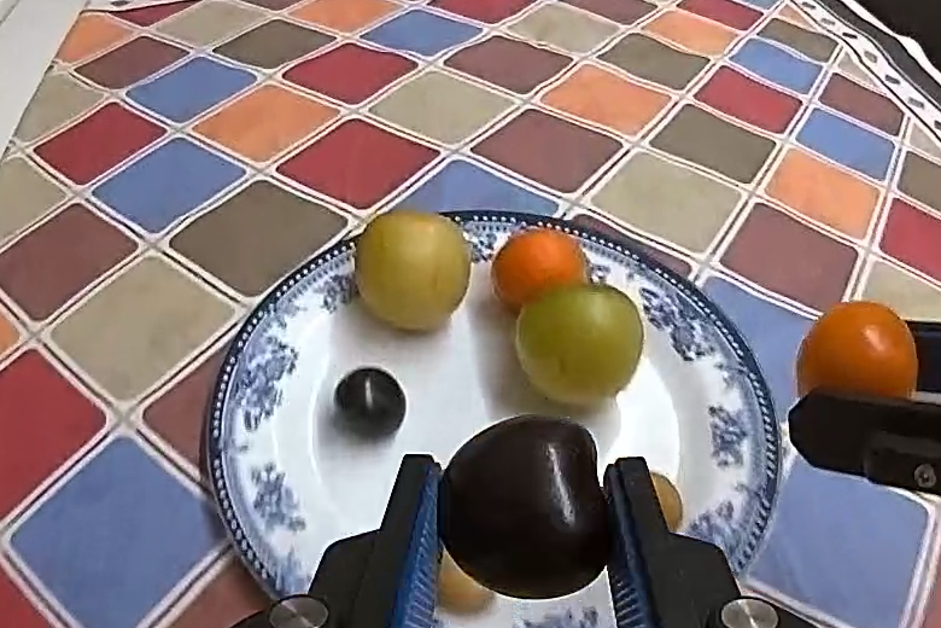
Is the yellow fruit seen at (413, 257) less broad than 3 centimetres? Return a boolean.
False
If the robot picked up the plate seen at (292, 481), which way would it have to carry it in the image to reach the yellow fruit seen at (413, 257), down or up?
Up.
Keeping the camera still, which direction would the plate seen at (292, 481) have to move to be centred left-to-right in the image? Answer left or right.
Right.
